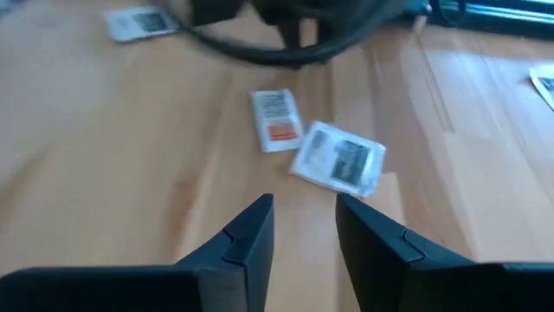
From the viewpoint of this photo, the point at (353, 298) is 147 millimeters away.
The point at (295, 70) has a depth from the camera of 254 millimeters.
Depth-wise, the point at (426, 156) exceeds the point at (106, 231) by 54 millimeters.
